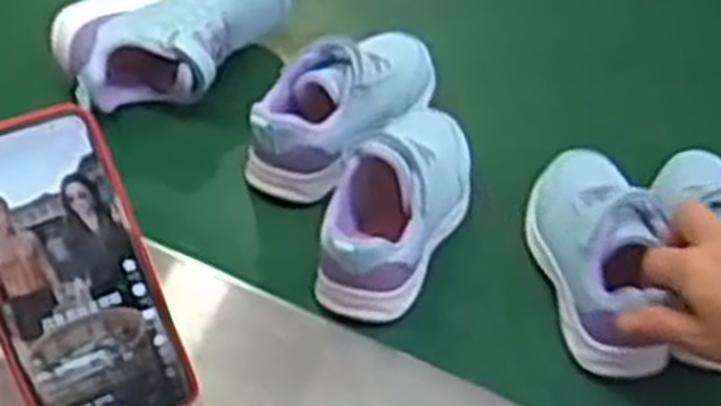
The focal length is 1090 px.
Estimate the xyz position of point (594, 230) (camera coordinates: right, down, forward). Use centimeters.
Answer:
(14.2, 1.6, 65.4)

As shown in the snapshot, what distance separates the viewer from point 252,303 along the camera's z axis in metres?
0.66

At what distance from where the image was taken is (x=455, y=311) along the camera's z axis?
691 millimetres

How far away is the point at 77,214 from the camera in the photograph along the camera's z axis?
551 millimetres

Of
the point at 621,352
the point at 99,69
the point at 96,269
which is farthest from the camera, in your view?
the point at 99,69

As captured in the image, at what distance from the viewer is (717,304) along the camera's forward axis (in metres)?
0.56

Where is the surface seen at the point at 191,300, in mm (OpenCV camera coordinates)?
(-99, 59, 666)

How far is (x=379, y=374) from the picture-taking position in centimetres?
61.6

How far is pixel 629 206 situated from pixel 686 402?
12.3 cm

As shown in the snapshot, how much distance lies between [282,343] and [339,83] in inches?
7.50

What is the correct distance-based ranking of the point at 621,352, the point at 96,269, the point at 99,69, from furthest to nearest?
the point at 99,69 > the point at 621,352 > the point at 96,269

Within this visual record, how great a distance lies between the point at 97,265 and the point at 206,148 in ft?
0.82

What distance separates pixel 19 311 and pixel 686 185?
0.42m

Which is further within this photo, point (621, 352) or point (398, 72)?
point (398, 72)

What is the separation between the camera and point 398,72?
0.79m

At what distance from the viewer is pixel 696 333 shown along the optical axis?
57.2cm

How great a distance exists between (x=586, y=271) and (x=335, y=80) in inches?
8.55

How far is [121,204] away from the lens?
0.56 m

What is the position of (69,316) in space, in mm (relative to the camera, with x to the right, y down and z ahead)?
(-140, 56, 547)

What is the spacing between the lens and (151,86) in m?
0.83

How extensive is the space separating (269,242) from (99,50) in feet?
0.59
